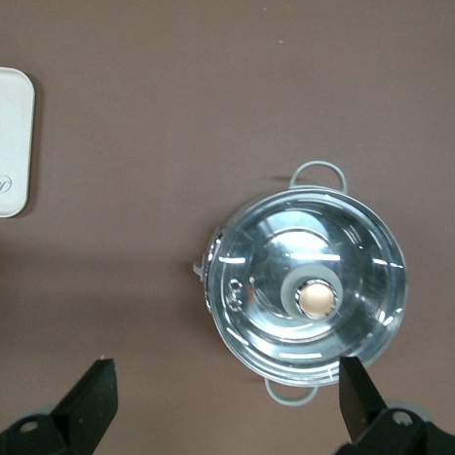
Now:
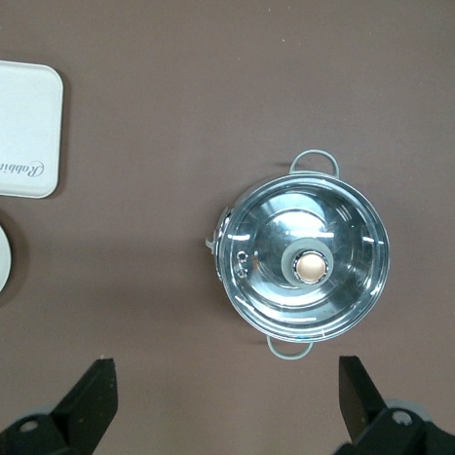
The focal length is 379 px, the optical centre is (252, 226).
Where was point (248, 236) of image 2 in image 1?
[243, 259]
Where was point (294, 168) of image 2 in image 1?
[295, 182]
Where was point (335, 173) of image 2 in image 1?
[342, 188]
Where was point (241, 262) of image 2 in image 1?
[234, 292]
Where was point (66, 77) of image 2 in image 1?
[38, 82]
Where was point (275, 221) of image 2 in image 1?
[273, 242]
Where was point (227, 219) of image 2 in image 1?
[218, 241]
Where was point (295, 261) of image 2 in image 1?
[298, 292]
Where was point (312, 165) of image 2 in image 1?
[314, 178]
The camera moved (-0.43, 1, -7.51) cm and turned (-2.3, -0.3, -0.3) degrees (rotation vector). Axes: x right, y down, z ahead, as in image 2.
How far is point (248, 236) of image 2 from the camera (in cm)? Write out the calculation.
Match in image 1: (243, 259)
Lens distortion: small
With the camera's turn undone = (243, 259) rotated by (2.3, 0.3, 0.3) degrees = (245, 244)
Shift in y = 244 - 236 = 8 px, too small to triangulate
Estimated depth ≈ 60.3 cm
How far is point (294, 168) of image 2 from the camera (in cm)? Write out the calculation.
Match in image 1: (295, 182)
Lens distortion: small
With the camera's turn undone = (295, 182) rotated by (2.3, 0.3, 0.3) degrees = (298, 167)
Shift in x = 298 - 294 = 4 px, too small to triangulate
Estimated depth ≈ 65.4 cm
